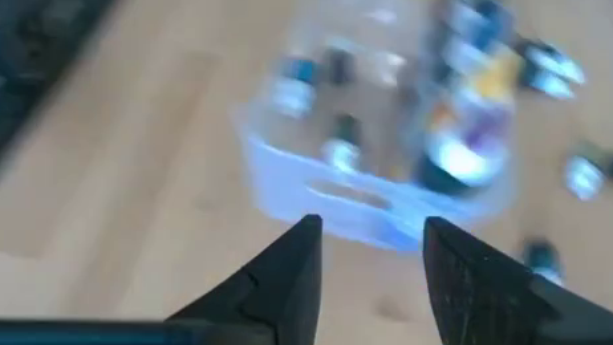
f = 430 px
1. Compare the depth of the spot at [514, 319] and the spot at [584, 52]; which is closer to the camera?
spot at [514, 319]
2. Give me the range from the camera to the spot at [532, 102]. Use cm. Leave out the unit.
36.3
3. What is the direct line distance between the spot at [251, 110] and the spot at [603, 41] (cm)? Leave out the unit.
38.0
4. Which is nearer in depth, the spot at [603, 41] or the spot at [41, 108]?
spot at [41, 108]
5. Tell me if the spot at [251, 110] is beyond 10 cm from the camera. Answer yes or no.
Yes.
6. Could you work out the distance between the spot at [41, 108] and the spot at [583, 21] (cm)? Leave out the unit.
51.1
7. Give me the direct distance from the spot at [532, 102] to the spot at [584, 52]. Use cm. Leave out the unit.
11.5
